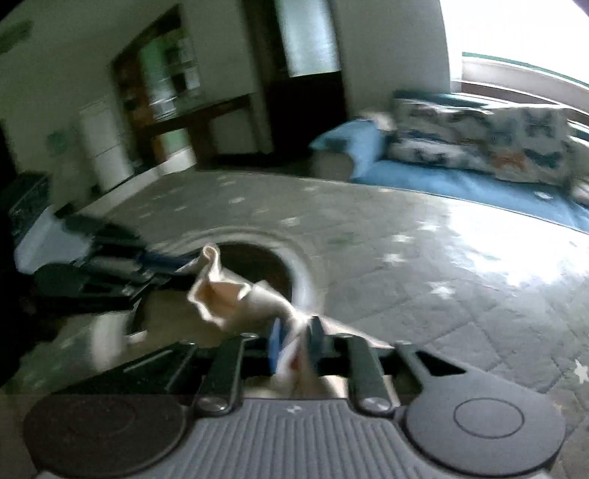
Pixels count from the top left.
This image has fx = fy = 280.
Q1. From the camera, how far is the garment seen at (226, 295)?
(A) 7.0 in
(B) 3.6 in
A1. A

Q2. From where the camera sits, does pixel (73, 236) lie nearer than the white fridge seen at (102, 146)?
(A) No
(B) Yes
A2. B

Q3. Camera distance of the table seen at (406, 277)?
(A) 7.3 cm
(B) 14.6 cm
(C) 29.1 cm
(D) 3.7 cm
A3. C

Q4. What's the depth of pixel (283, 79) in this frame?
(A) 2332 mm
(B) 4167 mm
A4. A

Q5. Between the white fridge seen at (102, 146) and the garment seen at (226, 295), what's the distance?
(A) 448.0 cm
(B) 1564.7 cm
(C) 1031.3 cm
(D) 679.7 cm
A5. A

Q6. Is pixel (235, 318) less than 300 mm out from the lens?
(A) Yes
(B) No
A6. A

